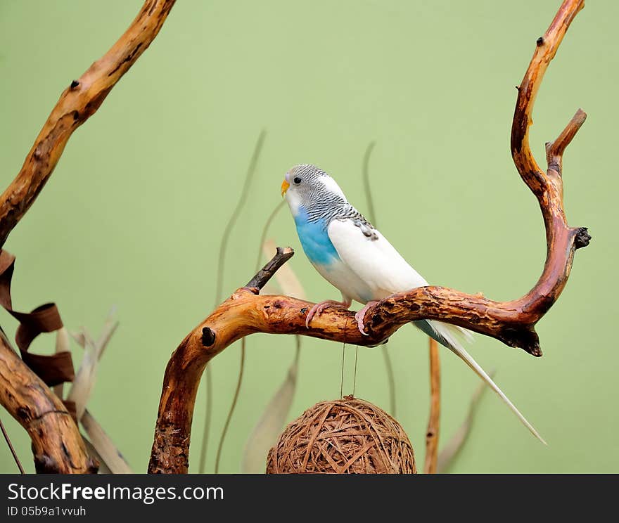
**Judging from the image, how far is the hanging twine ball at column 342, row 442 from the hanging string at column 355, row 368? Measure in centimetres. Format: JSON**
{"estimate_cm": 5.2}

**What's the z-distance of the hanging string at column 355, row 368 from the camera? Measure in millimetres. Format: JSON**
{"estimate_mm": 498}

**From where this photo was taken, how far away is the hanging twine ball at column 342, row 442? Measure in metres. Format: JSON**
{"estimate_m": 0.457}

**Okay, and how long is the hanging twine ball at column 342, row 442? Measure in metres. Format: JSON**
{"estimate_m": 0.067}

